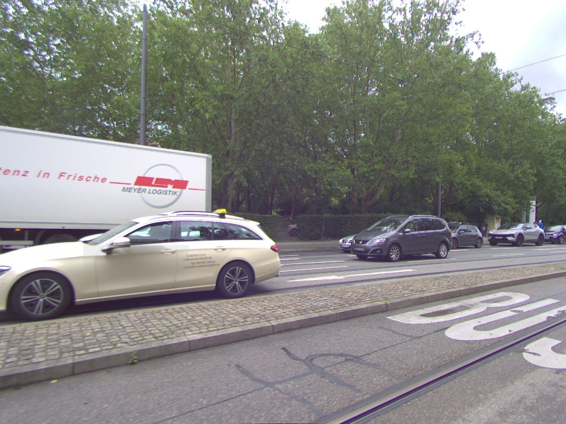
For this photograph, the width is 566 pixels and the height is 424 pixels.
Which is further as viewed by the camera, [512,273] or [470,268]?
[470,268]

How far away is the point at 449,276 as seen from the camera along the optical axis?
7960 millimetres

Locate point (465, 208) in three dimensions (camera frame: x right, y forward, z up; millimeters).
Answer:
(20541, 39268, 413)

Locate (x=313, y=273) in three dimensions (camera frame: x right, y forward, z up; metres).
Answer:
(0.79, 8.90, -1.51)

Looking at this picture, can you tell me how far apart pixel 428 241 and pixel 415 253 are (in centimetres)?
88

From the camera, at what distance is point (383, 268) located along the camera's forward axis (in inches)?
396

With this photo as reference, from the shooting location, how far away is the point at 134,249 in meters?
5.47

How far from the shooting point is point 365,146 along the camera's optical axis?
24.8 metres

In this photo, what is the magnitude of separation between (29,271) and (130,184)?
6.31 m

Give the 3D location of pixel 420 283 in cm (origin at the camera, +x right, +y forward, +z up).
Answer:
(283, 716, -142)

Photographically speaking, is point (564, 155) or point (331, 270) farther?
point (564, 155)

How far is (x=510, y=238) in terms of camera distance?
79.8ft

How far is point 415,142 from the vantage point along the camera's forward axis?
3126 cm

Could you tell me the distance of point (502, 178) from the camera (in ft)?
126

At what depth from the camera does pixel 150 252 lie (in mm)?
5610

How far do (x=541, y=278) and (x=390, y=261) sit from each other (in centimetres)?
410

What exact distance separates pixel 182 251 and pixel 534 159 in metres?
49.7

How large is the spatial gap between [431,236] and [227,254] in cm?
1046

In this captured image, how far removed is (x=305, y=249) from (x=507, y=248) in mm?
10921

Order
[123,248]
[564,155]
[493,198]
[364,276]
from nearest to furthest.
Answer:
1. [123,248]
2. [364,276]
3. [493,198]
4. [564,155]

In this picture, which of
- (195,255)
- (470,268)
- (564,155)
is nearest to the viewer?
(195,255)

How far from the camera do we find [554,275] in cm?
944

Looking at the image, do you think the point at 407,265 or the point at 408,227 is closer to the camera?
the point at 407,265
